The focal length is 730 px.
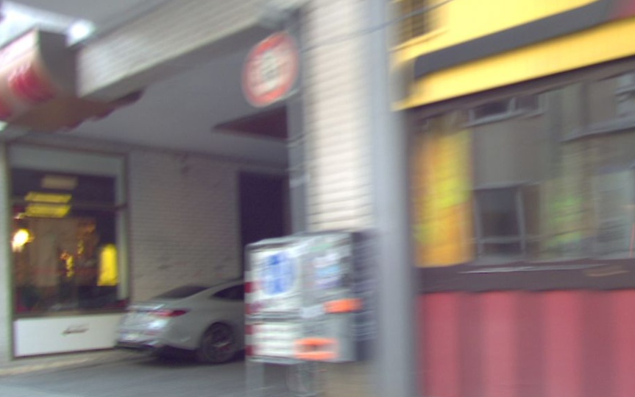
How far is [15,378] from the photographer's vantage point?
40.6ft

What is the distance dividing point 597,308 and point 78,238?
13.8 meters

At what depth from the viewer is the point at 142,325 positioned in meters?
12.2

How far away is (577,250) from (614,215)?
0.56 metres

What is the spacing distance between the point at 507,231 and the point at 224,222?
995 cm

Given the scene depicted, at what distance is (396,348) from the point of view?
18.9ft

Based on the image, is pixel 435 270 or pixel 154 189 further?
pixel 154 189

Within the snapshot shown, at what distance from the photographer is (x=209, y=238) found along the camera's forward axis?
15414 mm

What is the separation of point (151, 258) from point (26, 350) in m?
2.70

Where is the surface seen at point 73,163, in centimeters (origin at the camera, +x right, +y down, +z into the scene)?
(-423, -54, 1407)

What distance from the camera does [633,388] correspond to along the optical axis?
4.37 metres

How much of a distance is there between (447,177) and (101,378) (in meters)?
7.79

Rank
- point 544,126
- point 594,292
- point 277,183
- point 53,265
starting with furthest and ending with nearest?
point 277,183
point 53,265
point 544,126
point 594,292

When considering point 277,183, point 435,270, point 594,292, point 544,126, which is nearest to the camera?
point 594,292

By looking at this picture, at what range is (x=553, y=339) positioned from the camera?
15.8 feet

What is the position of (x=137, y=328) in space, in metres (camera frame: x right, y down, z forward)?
(-2.81, 2.02, 12.15)

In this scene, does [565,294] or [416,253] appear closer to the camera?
[565,294]

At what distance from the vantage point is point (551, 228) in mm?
6108

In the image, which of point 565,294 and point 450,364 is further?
point 450,364

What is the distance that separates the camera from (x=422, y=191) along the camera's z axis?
5874mm

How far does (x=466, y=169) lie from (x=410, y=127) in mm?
739

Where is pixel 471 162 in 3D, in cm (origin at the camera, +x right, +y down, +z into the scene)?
(116, -27, 548)

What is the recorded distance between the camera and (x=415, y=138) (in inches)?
234
